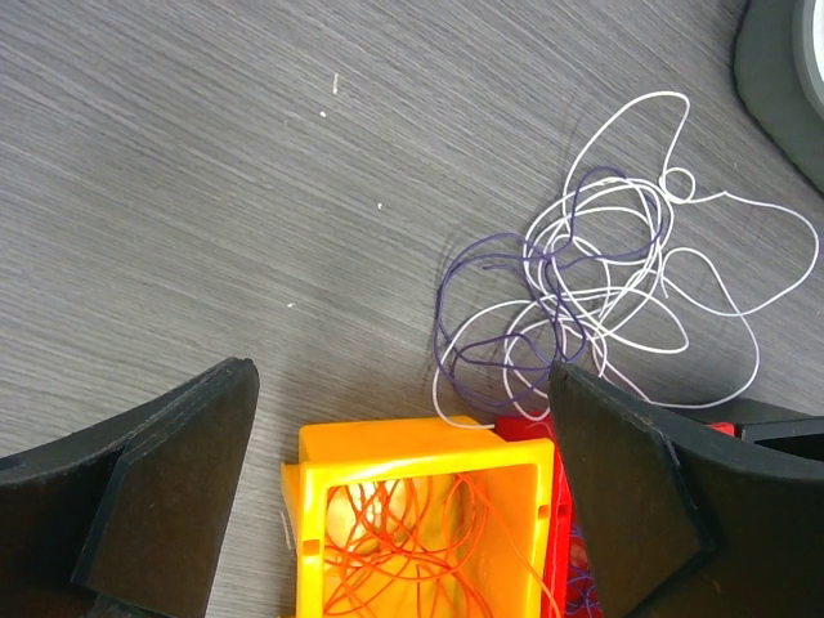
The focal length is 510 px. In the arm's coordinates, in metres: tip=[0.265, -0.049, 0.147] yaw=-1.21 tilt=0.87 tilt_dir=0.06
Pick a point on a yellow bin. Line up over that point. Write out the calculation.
Yellow bin: at (330, 466)
Where the gripper would land: (319, 332)
Gap right in the image ≈ -0.010 m (measured in the arm's xy plane; from this camera angle, the point appears right of the landing spot)
Gap up in the image ≈ -0.046 m
Image right, in the arm's axes = (cos(yaw), sin(yaw)) = (cos(-1.21), sin(-1.21)) = (0.353, -0.936)
Image up, in the arm's axes = (-sin(yaw), cos(yaw)) = (0.936, 0.353)
Move = gap right * image right + gap up * image up = -0.010 * (0.353, -0.936) + (-0.046) * (0.936, 0.353) = (-0.047, -0.007) m
Goal = tip + move = (0.265, -0.049) + (-0.047, -0.007) = (0.218, -0.056) m
Length of the move = sqrt((-0.047)^2 + (-0.007)^2) = 0.048 m
Lined up before moving (within 0.02 m)? 0.048 >= 0.02, so no
